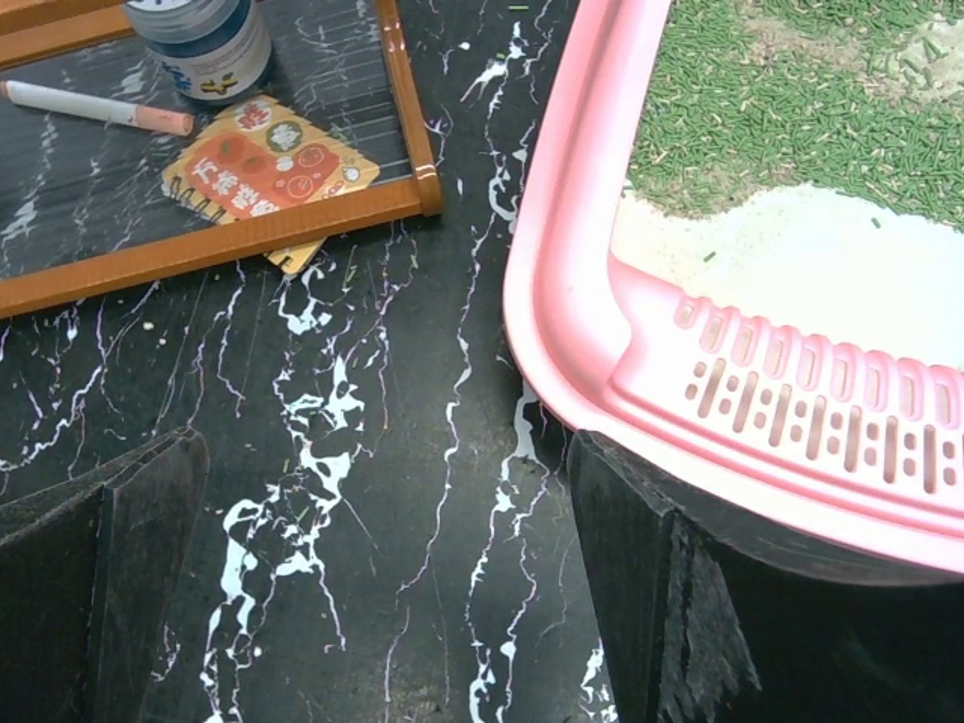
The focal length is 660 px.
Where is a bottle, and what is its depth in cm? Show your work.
Pixel: (205, 36)
Opposite edges: (151, 53), (271, 53)
Size in pixels = 271 - 151 = 120 px
Physical size ≈ 6.7 cm
Depth = focal length * physical size / size in pixels = 660 * 6.7 / 120 = 36.9 cm
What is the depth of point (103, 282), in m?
0.35
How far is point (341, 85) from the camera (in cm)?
39.6
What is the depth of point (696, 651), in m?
0.09
